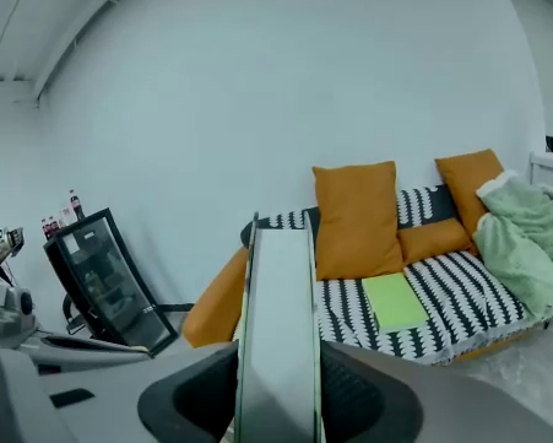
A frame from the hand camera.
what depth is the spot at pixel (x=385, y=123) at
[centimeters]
Estimated at 79.3 cm.
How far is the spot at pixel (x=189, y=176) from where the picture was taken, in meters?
That's 1.054 m.
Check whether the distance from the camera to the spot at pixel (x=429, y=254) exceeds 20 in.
Yes.
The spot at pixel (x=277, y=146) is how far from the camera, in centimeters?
Estimated at 92.2 cm.
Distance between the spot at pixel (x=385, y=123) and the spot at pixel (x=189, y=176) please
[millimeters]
Close to 1091 mm.
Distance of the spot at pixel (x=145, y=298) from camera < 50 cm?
No.
